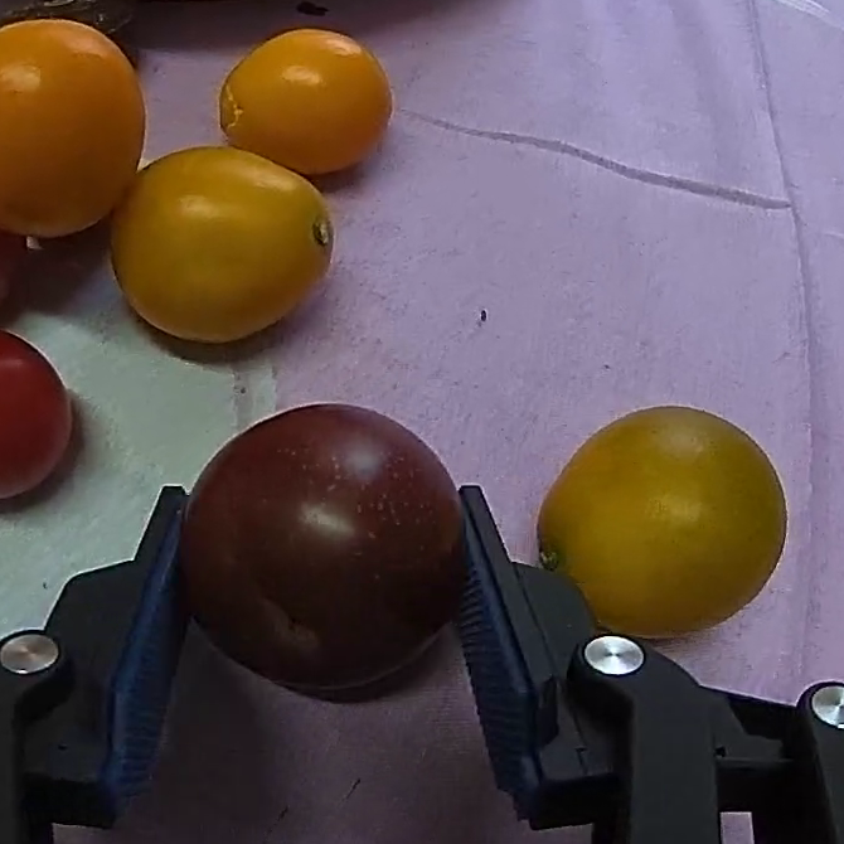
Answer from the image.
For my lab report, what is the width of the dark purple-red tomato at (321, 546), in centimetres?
about 4.0 cm
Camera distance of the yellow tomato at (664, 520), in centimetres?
about 10.1 cm
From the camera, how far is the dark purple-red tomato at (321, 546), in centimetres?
about 9.5 cm
